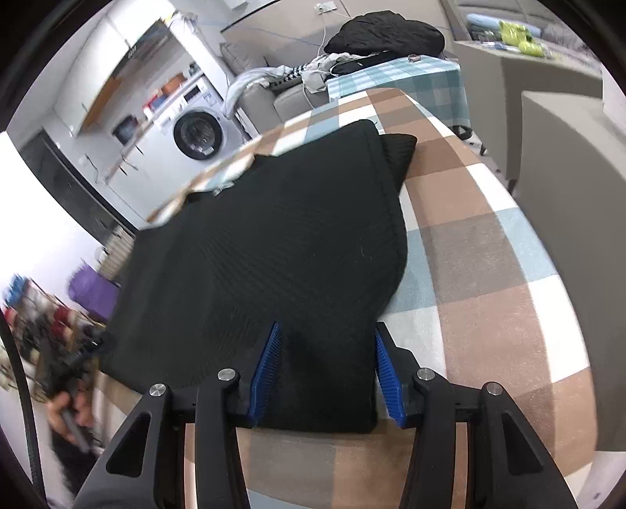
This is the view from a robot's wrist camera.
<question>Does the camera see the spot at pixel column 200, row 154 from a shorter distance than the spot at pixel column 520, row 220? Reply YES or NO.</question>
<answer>NO</answer>
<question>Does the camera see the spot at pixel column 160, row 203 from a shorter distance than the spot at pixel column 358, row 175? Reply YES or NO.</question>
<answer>NO</answer>
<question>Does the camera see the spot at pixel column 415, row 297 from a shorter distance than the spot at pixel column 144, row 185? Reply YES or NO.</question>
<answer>YES</answer>
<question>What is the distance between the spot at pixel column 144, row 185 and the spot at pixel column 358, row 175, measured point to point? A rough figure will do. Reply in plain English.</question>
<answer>Around 2783 mm.</answer>
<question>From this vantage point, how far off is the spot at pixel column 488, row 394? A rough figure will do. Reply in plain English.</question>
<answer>Close to 61 mm.</answer>
